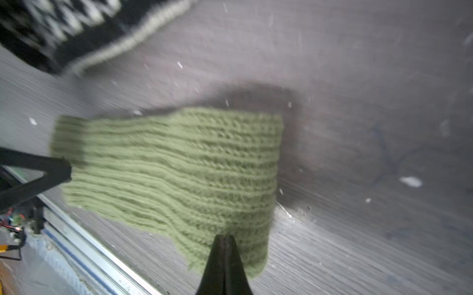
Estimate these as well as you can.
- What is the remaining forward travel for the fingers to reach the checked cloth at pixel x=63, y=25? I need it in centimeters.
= 9.4
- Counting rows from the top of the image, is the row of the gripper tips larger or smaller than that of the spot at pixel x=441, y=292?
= smaller
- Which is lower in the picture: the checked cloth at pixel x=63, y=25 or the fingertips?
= the fingertips
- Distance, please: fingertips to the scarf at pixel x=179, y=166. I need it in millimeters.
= 55
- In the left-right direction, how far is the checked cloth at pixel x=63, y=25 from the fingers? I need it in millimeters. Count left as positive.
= 133
